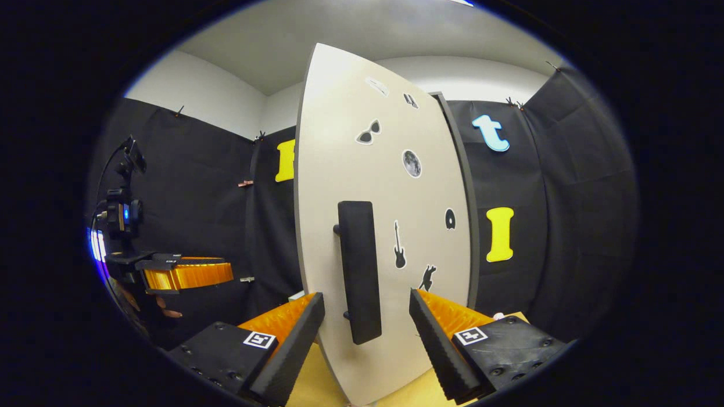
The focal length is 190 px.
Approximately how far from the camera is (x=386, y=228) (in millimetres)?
206

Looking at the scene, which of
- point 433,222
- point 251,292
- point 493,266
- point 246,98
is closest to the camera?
point 433,222

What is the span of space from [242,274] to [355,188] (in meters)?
1.219

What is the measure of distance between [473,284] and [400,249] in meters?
0.297

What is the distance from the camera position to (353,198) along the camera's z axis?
0.186 metres

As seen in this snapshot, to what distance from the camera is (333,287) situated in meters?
0.154

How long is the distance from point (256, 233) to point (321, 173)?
112.3 cm

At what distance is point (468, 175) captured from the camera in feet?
1.216

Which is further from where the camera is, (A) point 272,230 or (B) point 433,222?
(A) point 272,230

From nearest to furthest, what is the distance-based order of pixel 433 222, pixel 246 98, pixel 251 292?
1. pixel 433 222
2. pixel 251 292
3. pixel 246 98

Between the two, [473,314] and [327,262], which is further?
[327,262]

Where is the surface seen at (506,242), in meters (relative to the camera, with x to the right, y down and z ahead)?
(0.766, 0.228, 0.749)

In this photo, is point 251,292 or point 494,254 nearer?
point 494,254

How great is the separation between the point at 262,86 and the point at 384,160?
6.827ft

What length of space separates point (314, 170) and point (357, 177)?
0.160ft

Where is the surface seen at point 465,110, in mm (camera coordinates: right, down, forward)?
(608, -634, 856)

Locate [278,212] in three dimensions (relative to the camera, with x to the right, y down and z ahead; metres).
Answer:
(-0.520, 0.062, 1.071)

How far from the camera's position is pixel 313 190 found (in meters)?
0.159

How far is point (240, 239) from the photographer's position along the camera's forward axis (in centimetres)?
100.6

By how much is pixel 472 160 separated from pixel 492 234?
17.61 inches

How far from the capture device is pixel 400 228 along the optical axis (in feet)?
0.723

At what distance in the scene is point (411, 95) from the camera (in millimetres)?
324

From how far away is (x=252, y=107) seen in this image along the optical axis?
1383 millimetres
